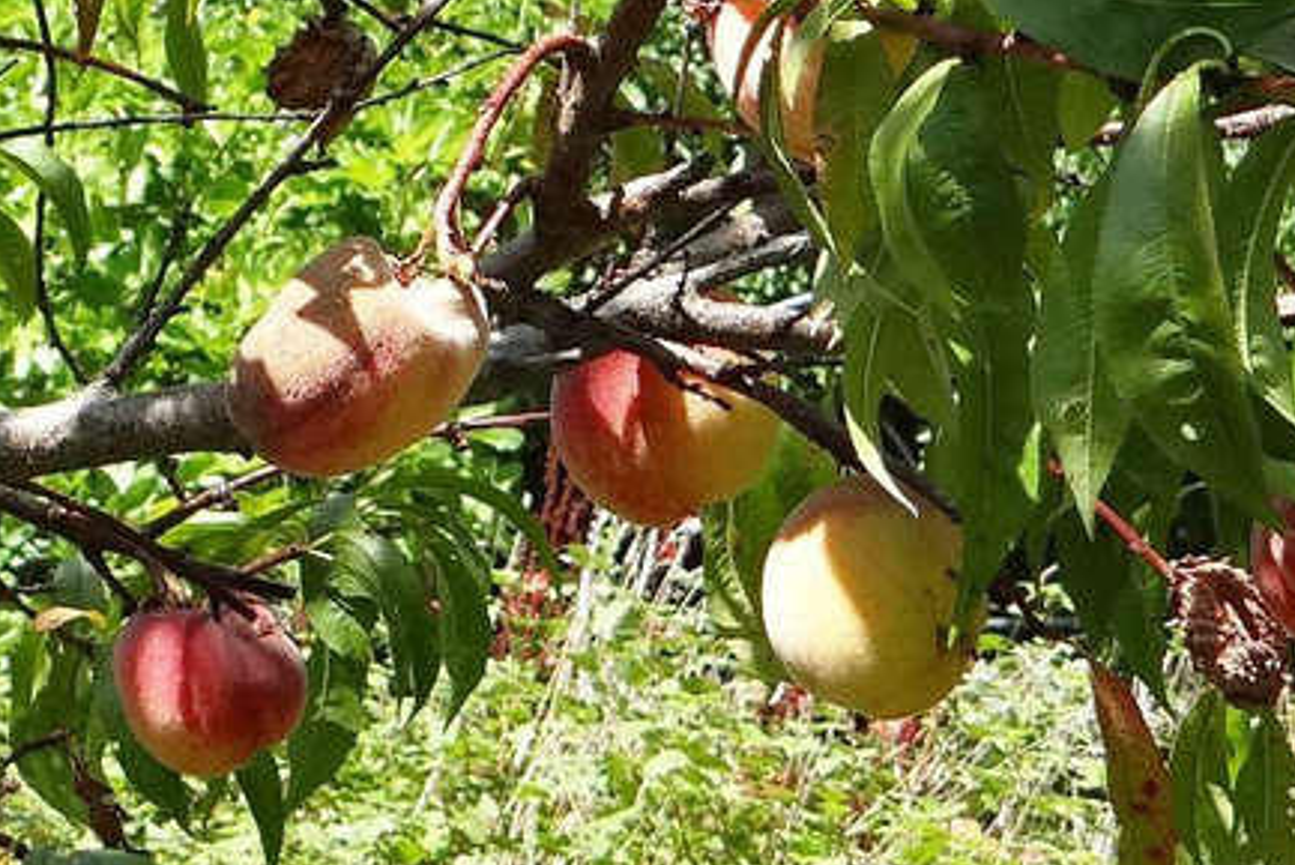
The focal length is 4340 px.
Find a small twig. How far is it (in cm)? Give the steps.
Pixel: (480, 151)
Opposite edges: (444, 264), (554, 31)
Span in pixels = √((554 − 444)² + (264 − 31)²) = 258 px
True span ≈ 7.4 cm
Depth = focal length × true span / span in pixels = 4340 × 7.4 / 258 = 124.5 cm
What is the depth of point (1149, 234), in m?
0.91
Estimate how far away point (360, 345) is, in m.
1.29
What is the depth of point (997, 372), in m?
1.03
